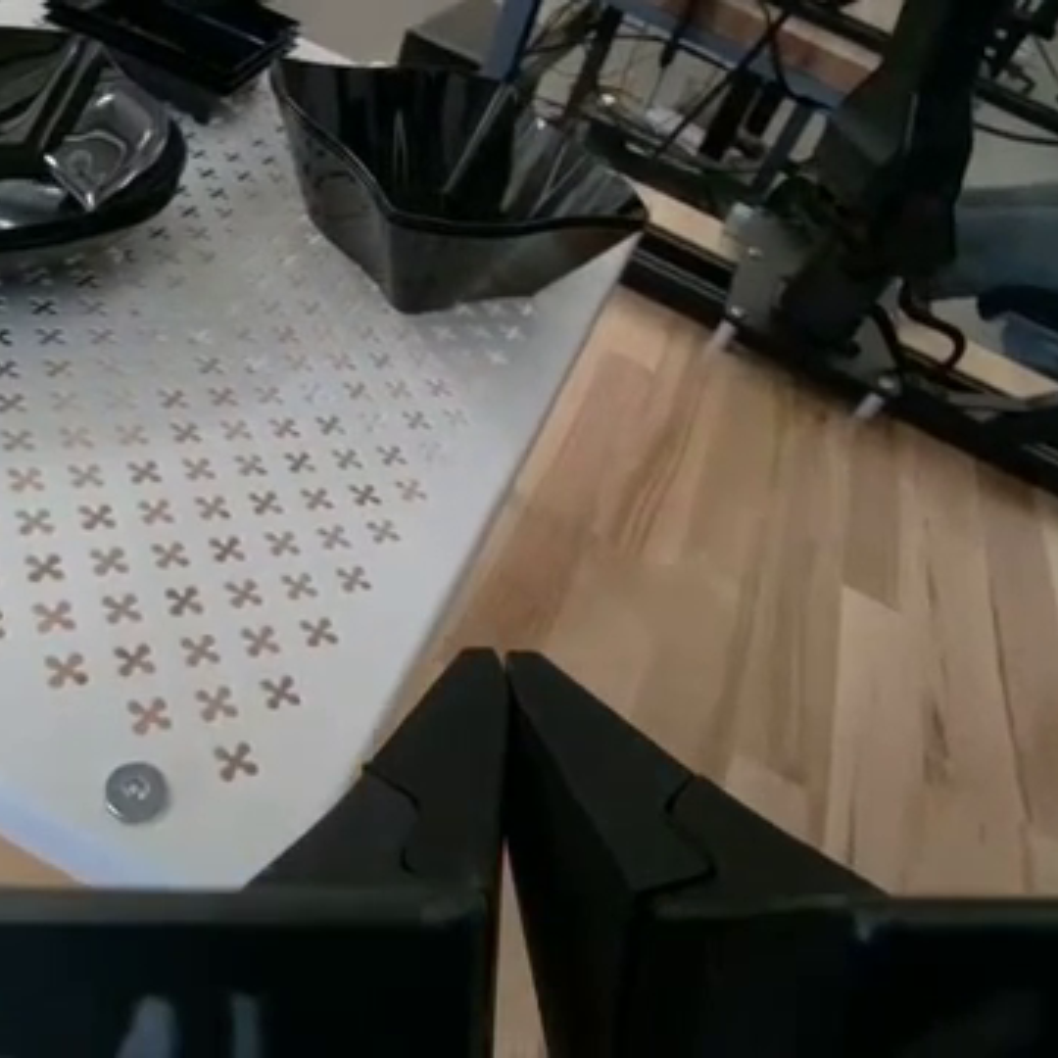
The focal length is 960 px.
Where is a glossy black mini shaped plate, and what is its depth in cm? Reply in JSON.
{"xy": [456, 195], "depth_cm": 30.4}
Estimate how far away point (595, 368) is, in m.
0.575
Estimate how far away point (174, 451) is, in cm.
20.2
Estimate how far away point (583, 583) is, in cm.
44.1
